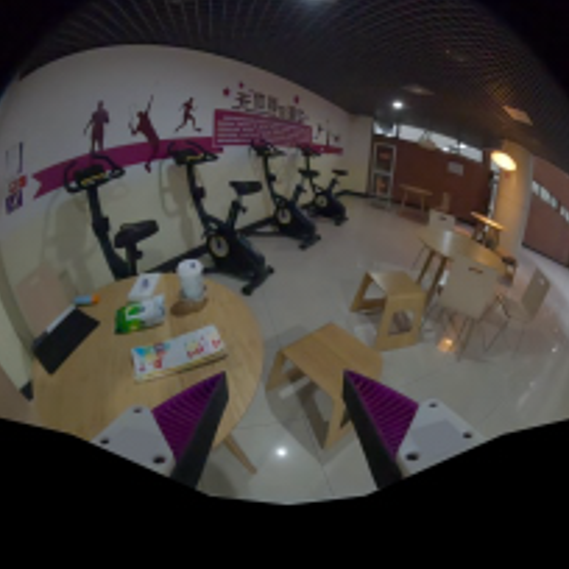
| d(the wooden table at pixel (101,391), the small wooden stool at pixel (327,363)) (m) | 0.93 |
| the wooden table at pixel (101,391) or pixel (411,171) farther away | pixel (411,171) |
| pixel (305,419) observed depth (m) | 1.28 |
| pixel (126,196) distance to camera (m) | 1.92 |
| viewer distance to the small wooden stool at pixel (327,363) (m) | 1.07 |
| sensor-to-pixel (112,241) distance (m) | 1.95 |
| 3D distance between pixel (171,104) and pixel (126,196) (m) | 1.10 |
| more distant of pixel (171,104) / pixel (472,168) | pixel (472,168) |
